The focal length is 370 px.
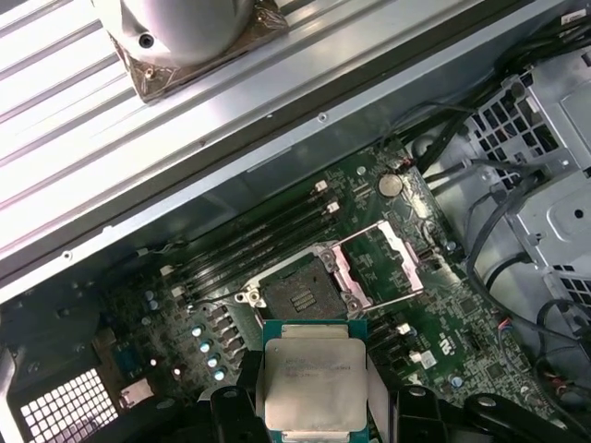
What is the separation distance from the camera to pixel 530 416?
0.326 ft

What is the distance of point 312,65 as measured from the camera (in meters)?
0.352

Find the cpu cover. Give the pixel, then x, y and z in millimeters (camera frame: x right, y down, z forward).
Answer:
(378, 267), at (73, 36, 316)

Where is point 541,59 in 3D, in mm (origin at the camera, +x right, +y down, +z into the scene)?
(168, -113, 245)

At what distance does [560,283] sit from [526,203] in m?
0.135

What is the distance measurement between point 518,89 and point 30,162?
426 millimetres

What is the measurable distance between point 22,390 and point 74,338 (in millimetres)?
40

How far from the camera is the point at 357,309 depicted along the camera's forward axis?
306 mm

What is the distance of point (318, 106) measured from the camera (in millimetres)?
175

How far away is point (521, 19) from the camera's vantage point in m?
0.177

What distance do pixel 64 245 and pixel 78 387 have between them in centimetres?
13.7

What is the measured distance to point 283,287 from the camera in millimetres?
313

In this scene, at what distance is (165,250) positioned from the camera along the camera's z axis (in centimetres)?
30.5

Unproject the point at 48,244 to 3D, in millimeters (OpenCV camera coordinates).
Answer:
(-116, 9, 172)

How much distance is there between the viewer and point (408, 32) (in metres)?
0.350

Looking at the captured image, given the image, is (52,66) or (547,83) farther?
(52,66)

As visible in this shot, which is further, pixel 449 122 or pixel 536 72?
pixel 449 122

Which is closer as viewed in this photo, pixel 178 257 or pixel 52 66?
pixel 178 257
